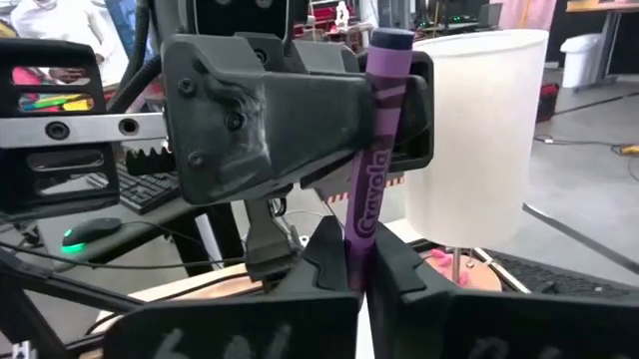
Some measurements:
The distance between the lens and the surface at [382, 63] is 7.0 cm.
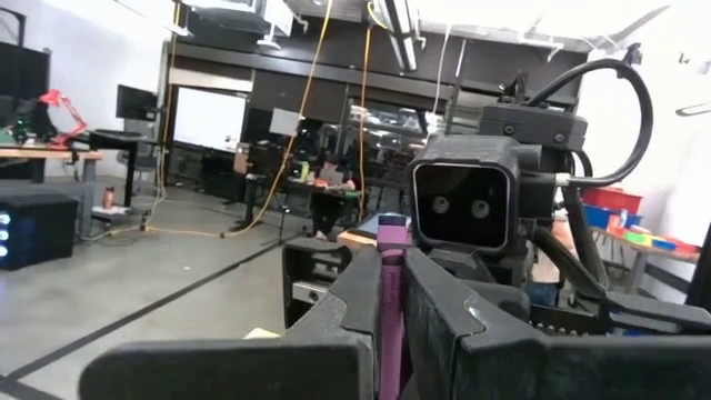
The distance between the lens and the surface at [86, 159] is 303.8 cm.
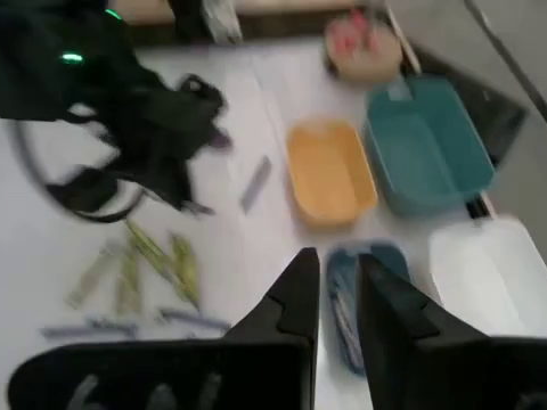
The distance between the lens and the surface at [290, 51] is 67.8 cm.
